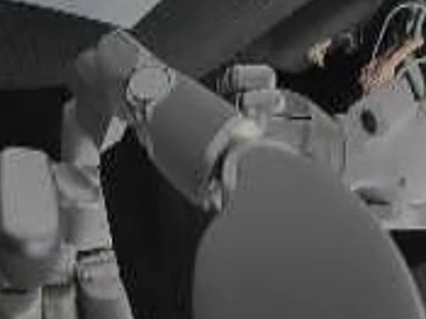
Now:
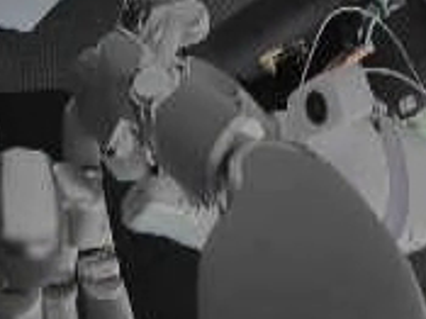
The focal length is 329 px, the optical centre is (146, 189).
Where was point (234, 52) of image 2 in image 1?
[291, 47]
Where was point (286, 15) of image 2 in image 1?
[343, 11]
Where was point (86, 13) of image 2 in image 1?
[179, 11]
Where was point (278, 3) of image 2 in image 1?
out of view
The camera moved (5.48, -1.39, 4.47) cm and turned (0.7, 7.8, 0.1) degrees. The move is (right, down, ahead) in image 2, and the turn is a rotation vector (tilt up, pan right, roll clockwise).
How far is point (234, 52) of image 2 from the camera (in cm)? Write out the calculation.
Same point in image 1: (291, 47)
Lens distortion: too large to triangulate
Depth by eye ~ 132.8 cm
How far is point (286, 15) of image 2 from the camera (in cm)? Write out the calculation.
Same point in image 1: (343, 11)
Lens distortion: too large to triangulate
Depth by eye ~ 118.3 cm
